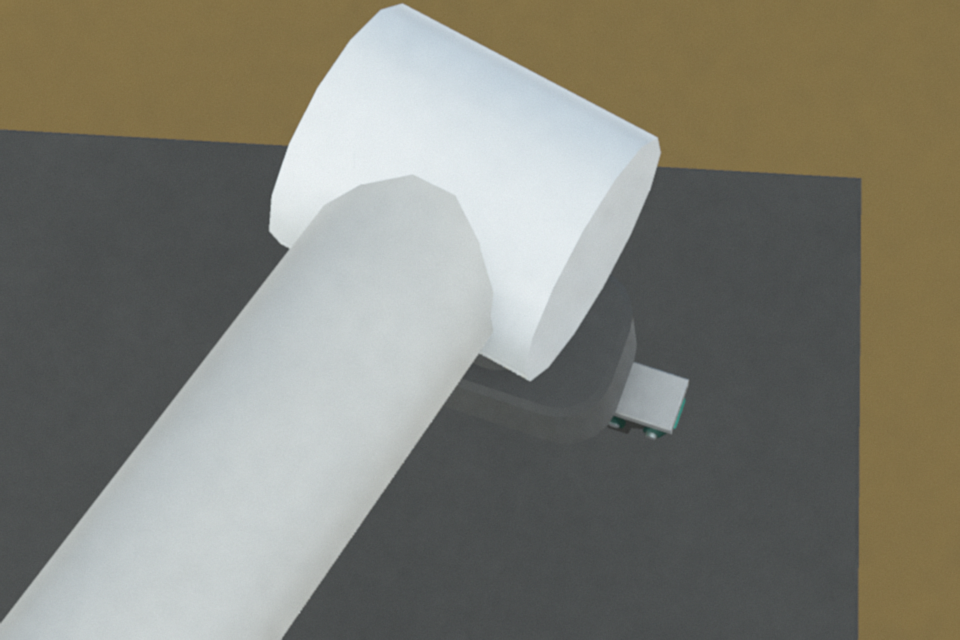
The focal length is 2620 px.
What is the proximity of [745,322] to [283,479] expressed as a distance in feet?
1.52

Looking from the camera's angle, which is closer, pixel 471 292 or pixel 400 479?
pixel 471 292

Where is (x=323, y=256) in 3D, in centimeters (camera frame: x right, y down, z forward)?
(-4.6, -1.9, 76.5)

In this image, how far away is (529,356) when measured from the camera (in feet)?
2.60

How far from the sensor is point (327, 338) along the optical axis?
744 mm

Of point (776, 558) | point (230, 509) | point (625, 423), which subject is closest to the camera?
point (230, 509)

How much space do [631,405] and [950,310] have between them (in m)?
1.00

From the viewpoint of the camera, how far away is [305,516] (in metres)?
0.72

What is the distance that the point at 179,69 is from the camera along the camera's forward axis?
6.599 feet

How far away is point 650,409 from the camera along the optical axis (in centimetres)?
98.4

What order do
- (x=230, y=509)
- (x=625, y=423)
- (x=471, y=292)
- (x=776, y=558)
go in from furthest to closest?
1. (x=776, y=558)
2. (x=625, y=423)
3. (x=471, y=292)
4. (x=230, y=509)

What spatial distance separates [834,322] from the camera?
1147 millimetres

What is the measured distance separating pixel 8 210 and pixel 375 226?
0.44m

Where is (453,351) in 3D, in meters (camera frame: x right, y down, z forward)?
(-0.008, 0.009, 0.768)

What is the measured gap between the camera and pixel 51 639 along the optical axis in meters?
0.68

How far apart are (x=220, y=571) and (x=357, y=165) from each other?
14.5 cm

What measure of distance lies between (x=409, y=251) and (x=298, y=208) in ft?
0.16

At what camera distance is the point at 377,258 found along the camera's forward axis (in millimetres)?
762

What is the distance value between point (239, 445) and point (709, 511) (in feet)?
1.41

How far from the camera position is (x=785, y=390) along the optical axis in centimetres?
113.5

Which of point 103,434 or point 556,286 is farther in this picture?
point 103,434

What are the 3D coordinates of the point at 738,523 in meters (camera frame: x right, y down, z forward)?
(0.110, 0.086, 1.113)
